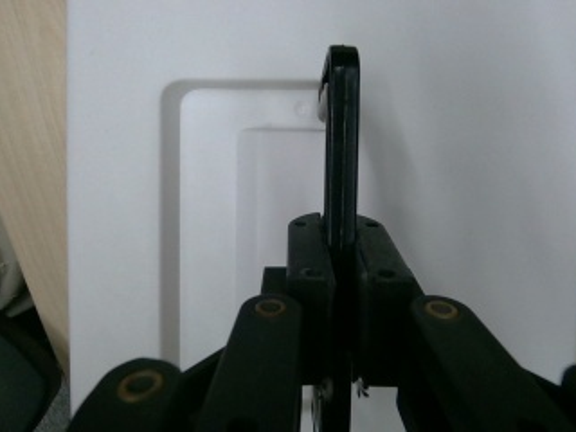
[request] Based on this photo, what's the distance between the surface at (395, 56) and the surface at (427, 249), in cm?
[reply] Around 7.5 cm.
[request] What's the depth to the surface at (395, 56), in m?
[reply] Approximately 0.143 m.
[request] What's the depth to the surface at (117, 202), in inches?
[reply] Approximately 6.2 in.
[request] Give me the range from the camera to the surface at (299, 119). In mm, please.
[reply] The depth is 148 mm.
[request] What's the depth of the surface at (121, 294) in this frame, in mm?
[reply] The camera is 163 mm from the surface at (121, 294).
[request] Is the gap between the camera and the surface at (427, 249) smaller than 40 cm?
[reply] yes
